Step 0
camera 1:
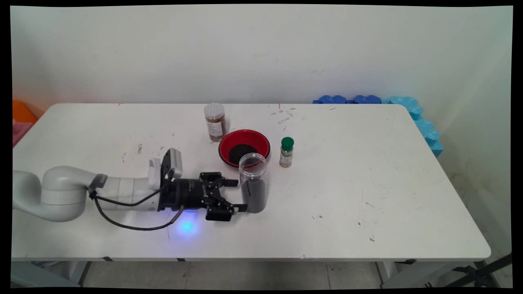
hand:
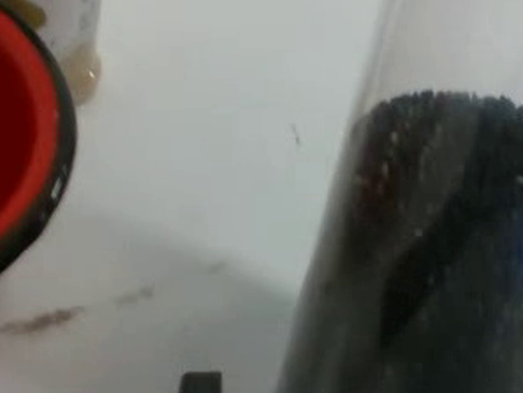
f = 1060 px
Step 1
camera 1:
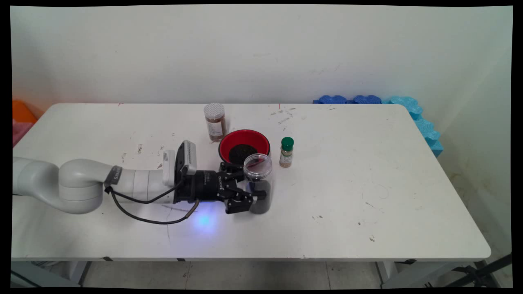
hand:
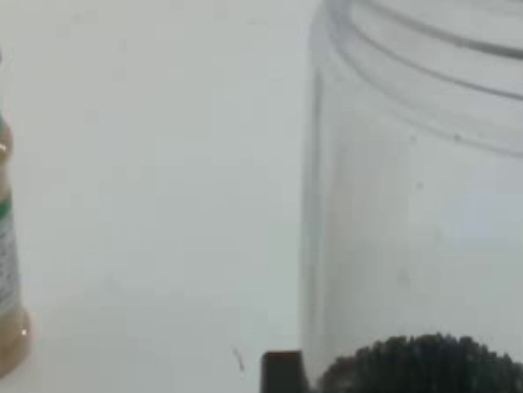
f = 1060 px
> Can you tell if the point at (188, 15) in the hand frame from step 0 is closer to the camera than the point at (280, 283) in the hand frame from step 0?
nope
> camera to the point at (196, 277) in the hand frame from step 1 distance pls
37.3 cm from the camera.
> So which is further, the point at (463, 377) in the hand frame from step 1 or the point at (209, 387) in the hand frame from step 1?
The point at (209, 387) in the hand frame from step 1 is further.
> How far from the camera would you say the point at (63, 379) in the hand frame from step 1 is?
Around 32.7 cm.
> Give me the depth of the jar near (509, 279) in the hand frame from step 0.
The depth is 17.8 cm.
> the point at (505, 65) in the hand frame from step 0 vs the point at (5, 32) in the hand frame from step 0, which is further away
The point at (5, 32) in the hand frame from step 0 is farther.
